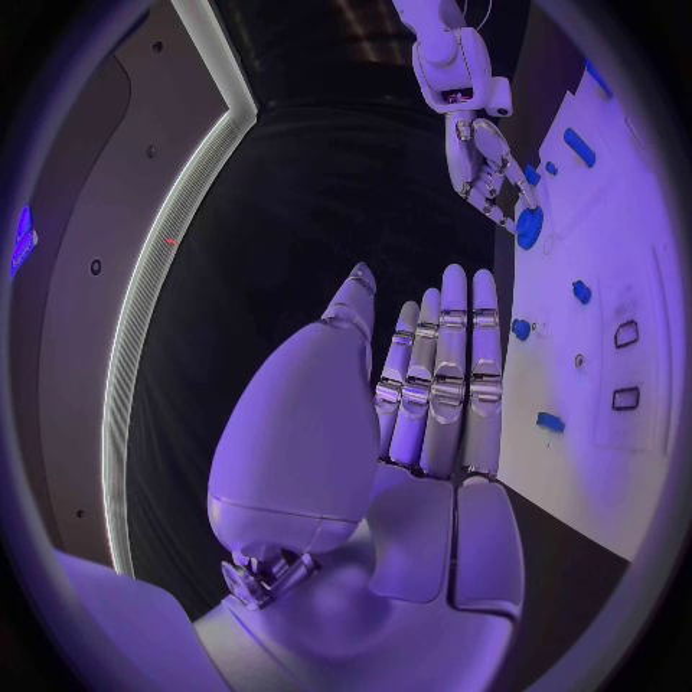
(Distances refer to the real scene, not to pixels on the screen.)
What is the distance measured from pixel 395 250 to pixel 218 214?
42.12 inches

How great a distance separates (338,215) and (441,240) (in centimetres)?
41.0

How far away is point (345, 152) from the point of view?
2.623 ft

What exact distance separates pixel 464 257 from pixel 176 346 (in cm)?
137.7

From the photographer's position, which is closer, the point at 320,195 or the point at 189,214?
the point at 320,195

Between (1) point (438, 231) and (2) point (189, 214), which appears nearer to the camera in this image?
(1) point (438, 231)

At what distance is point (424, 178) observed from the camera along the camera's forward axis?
0.69 metres

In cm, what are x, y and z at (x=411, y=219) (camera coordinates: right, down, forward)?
(23.6, -38.4, 65.7)

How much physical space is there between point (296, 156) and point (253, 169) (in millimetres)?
320

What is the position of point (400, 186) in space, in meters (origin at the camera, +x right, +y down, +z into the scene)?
(0.213, -0.535, 0.696)

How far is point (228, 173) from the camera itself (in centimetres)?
102.3

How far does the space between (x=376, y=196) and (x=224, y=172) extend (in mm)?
1219

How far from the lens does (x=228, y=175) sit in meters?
1.02

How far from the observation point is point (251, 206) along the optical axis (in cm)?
86.1

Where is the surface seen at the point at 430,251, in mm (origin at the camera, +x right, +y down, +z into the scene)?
(285, -268, 620)

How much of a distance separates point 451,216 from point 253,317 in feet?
2.75

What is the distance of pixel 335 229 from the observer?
71.2cm

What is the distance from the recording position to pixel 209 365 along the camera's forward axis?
73.0 centimetres

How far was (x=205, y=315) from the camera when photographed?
789 millimetres

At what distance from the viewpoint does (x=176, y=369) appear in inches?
30.78
